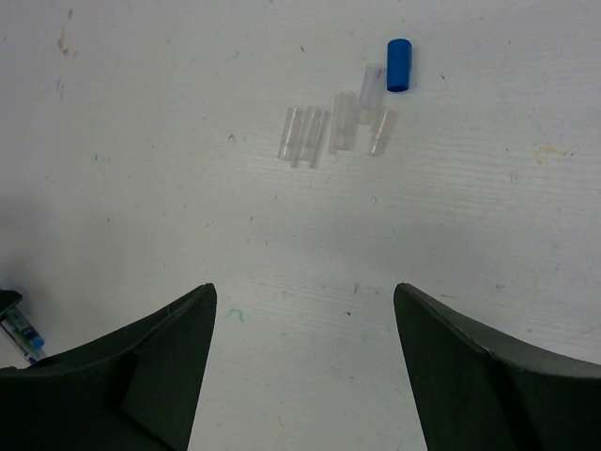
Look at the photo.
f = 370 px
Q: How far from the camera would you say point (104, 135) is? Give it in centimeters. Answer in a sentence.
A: The range from the camera to point (104, 135) is 36.0 centimeters.
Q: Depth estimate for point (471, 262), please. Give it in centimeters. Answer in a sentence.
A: Point (471, 262) is at a depth of 24.2 centimeters.
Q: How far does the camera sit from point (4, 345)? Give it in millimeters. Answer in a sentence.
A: In camera coordinates, point (4, 345) has a depth of 432 millimeters.
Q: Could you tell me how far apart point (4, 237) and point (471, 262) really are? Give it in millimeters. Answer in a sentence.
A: The direct distance between point (4, 237) and point (471, 262) works out to 497 millimeters.
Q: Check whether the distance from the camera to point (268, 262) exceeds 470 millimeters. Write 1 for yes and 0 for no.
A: 0
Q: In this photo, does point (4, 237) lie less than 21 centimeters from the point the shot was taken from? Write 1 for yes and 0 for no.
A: 0
